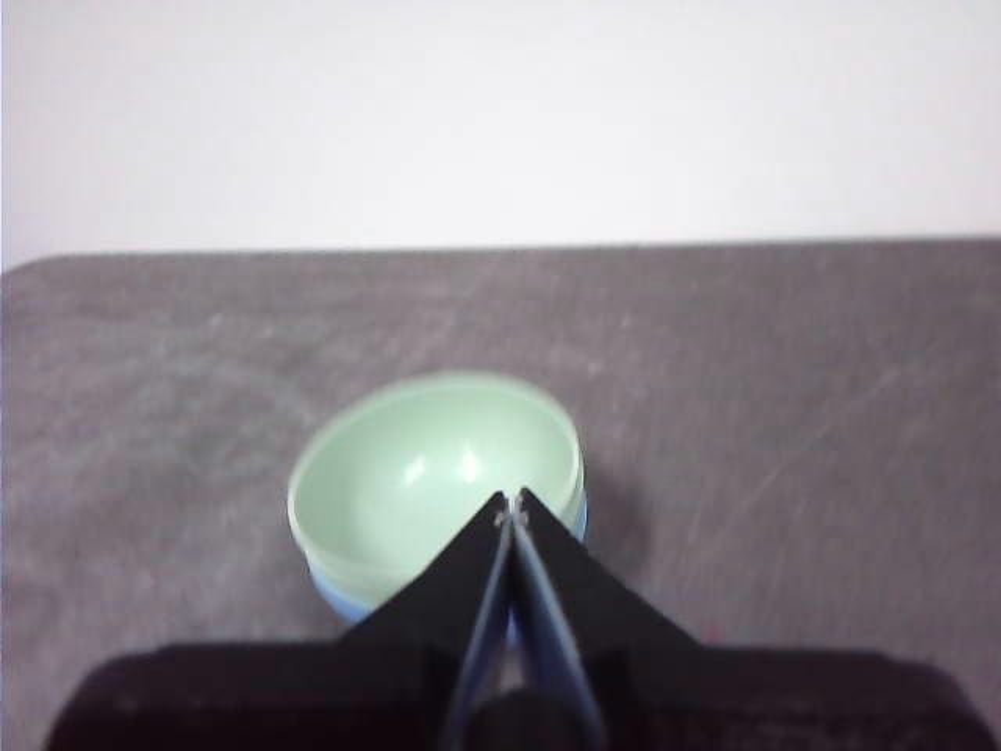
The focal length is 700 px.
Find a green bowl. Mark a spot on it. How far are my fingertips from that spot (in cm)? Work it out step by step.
Where the fingertips would meet: pixel (512, 509), depth ≈ 13.4 cm
Green bowl: pixel (409, 462), depth ≈ 39.6 cm
Ahead = object depth - fingertip depth = 39.6 - 13.4 = 26.2 cm
Right of the fingertips ≈ -5.8 cm
Down from the fingertips ≈ 2.4 cm
Straight-line distance = sqrt(ahead^2 + right^2 + down^2) = sqrt(26.2^2 + (-5.8)^2 + 2.4^2) = 26.9 cm
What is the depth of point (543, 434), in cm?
35.6
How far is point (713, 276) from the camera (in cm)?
68.5
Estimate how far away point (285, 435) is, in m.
0.526
